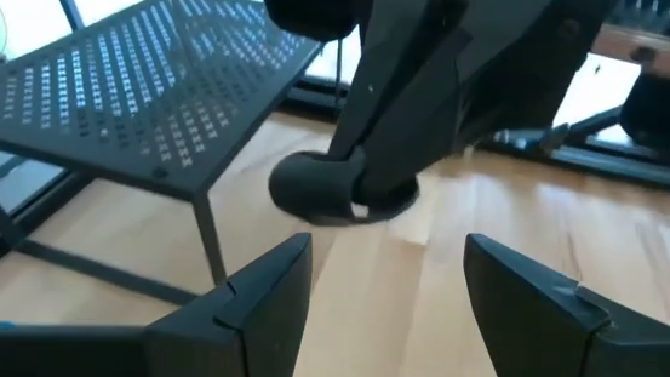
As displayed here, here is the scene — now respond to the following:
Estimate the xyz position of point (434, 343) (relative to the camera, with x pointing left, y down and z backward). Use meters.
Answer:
(-0.085, 0.133, -0.334)

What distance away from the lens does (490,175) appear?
1.636ft

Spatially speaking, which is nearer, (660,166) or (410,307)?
(410,307)

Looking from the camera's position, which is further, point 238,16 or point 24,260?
point 238,16

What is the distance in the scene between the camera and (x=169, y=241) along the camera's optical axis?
402 millimetres

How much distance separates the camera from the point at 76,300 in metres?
0.35

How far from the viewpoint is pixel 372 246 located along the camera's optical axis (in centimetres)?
40.8

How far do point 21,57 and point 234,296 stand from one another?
40.3cm

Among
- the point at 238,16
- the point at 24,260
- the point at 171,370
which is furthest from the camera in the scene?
the point at 238,16

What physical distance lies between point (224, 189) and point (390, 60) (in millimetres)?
386

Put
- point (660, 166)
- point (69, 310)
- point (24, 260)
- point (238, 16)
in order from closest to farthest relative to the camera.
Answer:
point (69, 310) < point (24, 260) < point (238, 16) < point (660, 166)

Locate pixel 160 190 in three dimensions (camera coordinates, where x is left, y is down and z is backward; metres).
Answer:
(0.109, 0.001, -0.249)

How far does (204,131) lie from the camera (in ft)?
0.93

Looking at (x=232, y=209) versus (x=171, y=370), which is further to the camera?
(x=232, y=209)

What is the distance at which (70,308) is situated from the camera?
1.135ft

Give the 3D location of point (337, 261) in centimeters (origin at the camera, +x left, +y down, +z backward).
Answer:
(-0.3, 7.2, -39.2)

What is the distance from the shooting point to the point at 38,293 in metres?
0.35

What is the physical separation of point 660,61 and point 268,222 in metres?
0.37

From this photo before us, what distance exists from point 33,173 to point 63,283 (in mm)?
151

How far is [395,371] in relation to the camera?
0.32 m

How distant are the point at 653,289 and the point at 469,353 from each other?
0.716 feet

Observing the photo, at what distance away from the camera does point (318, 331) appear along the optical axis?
339mm

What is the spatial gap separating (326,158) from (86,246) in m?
0.40
